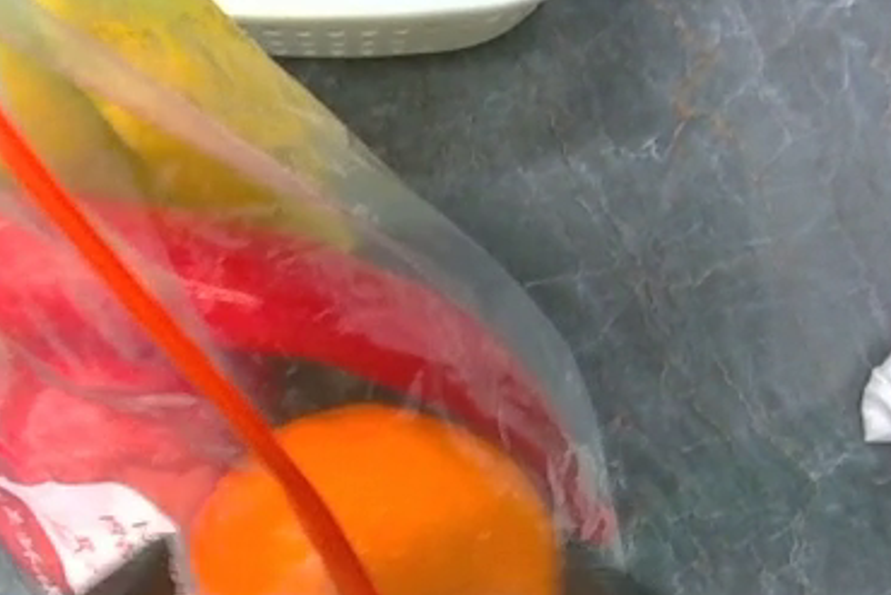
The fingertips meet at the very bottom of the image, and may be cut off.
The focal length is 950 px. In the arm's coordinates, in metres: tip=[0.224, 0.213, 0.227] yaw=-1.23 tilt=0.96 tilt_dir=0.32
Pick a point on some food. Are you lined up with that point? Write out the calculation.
Food: at (449, 533)
Going straight down, the gripper lands at: (363, 564)
Offset right in the picture: about 0.016 m
Offset up in the picture: about 0.006 m
Picture right, in the arm's axes = (cos(yaw), sin(yaw)) = (cos(-1.23), sin(-1.23)) = (0.334, -0.942)
Picture up, in the arm's axes = (-sin(yaw), cos(yaw)) = (0.942, 0.334)
Move = offset right * picture right + offset up * picture up = 0.016 * (0.334, -0.942) + 0.006 * (0.942, 0.334) = (0.011, -0.013) m
Target = tip + move = (0.224, 0.213) + (0.011, -0.013) = (0.235, 0.200) m
Length of the move = sqrt(0.011^2 + (-0.013)^2) = 0.017 m
Lined up (within 0.02 m)? 0.017 < 0.02, so yes
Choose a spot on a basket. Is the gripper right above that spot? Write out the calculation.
Basket: at (299, 18)
Going straight down, the gripper lands at: (363, 564)
Offset right in the picture: about -0.017 m
Offset up in the picture: about 0.163 m
Picture right, in the arm's axes = (cos(yaw), sin(yaw)) = (cos(-1.23), sin(-1.23)) = (0.334, -0.942)
Picture up, in the arm's axes = (-sin(yaw), cos(yaw)) = (0.942, 0.334)
Move = offset right * picture right + offset up * picture up = -0.017 * (0.334, -0.942) + 0.163 * (0.942, 0.334) = (0.148, 0.070) m
Target = tip + move = (0.224, 0.213) + (0.148, 0.070) = (0.372, 0.283) m
Length of the move = sqrt(0.148^2 + 0.070^2) = 0.164 m
Lined up (within 0.02 m)? 0.164 >= 0.02, so no
